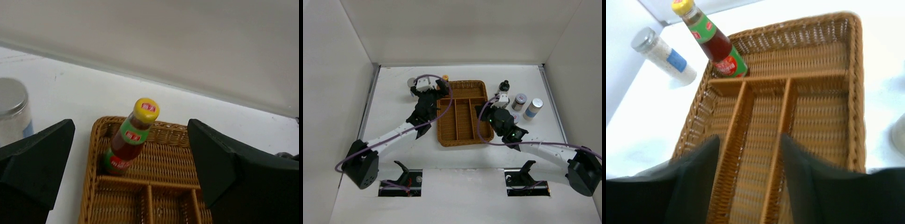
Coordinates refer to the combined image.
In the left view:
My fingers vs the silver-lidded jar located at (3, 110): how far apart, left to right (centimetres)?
16.2 centimetres to the left
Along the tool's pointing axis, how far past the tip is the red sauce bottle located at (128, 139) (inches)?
2.3 inches
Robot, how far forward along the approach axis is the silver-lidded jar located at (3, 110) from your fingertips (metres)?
0.070 metres
